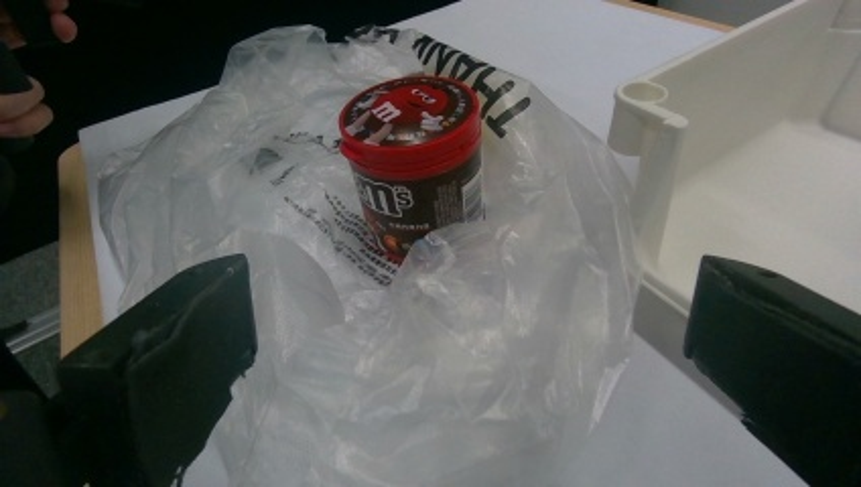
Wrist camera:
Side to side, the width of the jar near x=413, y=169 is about 6 cm.
